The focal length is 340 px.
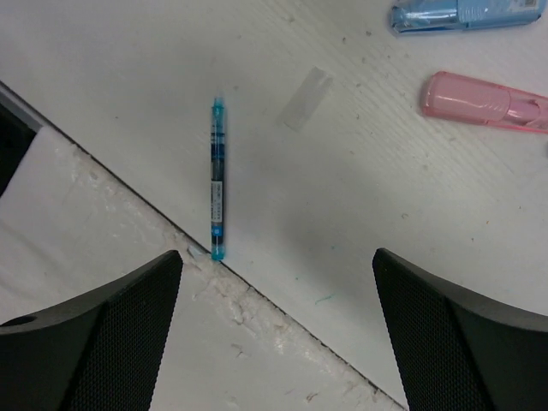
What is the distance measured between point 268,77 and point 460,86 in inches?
4.73

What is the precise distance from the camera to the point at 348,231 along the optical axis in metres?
0.241

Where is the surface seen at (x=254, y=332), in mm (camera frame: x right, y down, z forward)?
(-20, 94, 260)

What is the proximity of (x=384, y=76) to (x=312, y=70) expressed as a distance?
47 mm

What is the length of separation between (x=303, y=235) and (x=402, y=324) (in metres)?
0.136

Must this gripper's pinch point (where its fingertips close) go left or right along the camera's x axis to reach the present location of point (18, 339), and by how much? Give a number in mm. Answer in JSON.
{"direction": "left", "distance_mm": 43}

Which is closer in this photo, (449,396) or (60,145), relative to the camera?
(449,396)

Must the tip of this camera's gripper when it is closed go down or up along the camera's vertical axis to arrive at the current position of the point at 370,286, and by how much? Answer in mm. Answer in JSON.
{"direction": "down", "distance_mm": 38}

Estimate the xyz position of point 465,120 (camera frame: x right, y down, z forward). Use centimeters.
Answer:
(11.7, -5.7, 21.1)

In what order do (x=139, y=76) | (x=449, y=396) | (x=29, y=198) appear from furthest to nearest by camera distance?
(x=29, y=198), (x=139, y=76), (x=449, y=396)

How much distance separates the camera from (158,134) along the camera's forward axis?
24.1cm

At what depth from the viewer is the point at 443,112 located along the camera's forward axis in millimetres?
207

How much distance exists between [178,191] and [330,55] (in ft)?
0.466

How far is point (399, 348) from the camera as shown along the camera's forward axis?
11.8 cm

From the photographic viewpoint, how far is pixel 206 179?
0.245m

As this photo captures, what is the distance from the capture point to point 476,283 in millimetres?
240

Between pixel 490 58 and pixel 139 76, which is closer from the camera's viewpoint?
pixel 490 58

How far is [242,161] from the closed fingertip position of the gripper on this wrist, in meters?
0.107

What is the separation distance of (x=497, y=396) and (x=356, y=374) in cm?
21.4

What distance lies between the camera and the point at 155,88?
234mm

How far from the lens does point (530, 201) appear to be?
8.81 inches

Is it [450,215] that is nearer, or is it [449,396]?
[449,396]

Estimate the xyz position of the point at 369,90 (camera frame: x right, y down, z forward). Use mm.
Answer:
(58, -79, 220)

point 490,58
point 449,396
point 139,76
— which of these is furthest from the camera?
point 139,76

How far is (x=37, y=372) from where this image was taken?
0.200ft

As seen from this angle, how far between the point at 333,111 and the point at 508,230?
0.145 metres

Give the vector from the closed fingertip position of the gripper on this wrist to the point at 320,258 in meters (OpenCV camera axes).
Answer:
(0.031, 0.017, 0.098)
